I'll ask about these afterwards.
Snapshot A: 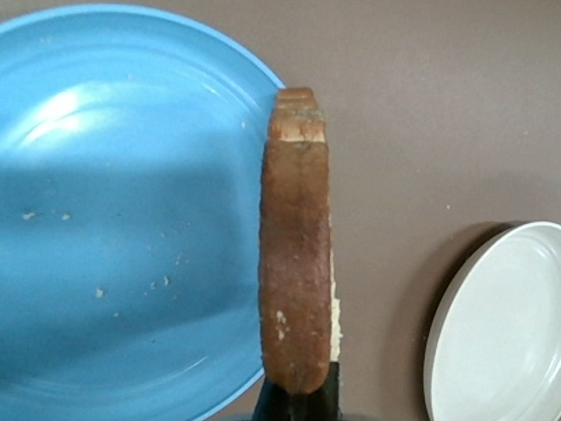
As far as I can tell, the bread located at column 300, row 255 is 131 mm from the camera.
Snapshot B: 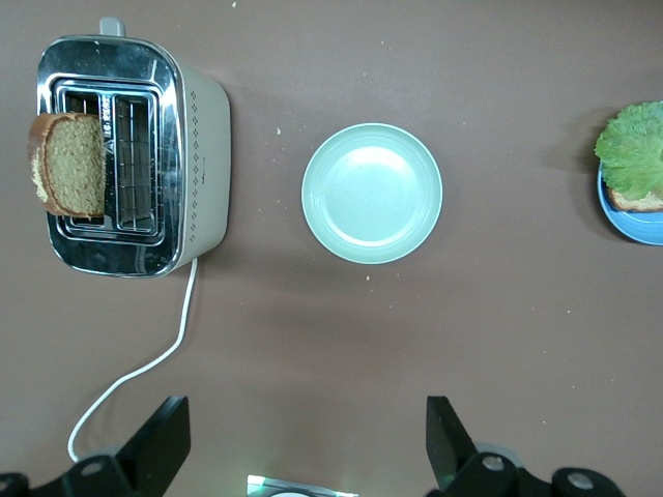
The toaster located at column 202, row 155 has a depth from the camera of 466 mm.
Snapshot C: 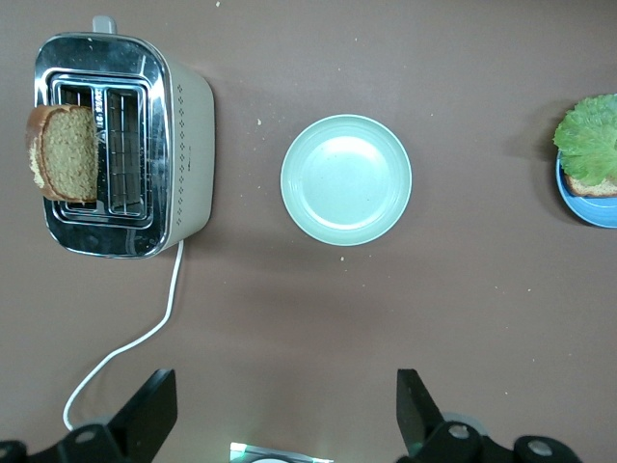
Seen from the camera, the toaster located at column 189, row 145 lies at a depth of 470 mm.
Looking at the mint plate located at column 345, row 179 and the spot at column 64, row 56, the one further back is the mint plate located at column 345, row 179.
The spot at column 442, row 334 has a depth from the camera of 639 mm.
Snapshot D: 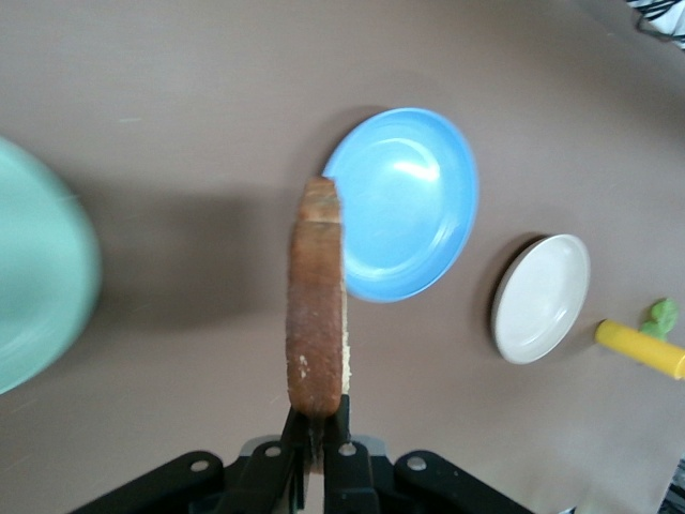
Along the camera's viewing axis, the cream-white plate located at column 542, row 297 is 635 mm out.
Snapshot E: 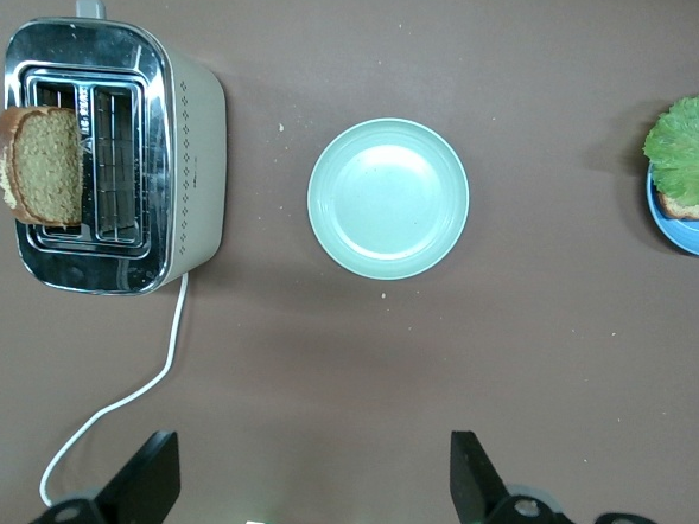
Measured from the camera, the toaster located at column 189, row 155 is 455 mm away.
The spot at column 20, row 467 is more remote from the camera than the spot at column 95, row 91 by 289 mm.
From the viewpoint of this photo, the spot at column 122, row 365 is 655 mm away.
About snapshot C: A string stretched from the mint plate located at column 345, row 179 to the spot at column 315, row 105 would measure 122 mm.
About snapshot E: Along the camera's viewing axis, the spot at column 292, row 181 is 594 mm out.
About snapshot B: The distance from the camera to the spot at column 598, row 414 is 648 mm.
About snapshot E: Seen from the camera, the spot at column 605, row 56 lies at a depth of 550 mm.
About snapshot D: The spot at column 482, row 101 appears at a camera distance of 468 mm.
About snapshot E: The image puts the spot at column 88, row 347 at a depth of 652 mm.
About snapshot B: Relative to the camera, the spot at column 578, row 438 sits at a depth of 659 mm.
